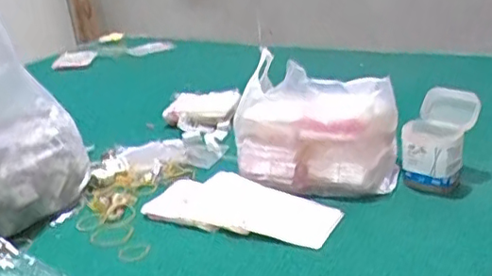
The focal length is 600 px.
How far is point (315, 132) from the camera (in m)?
0.650
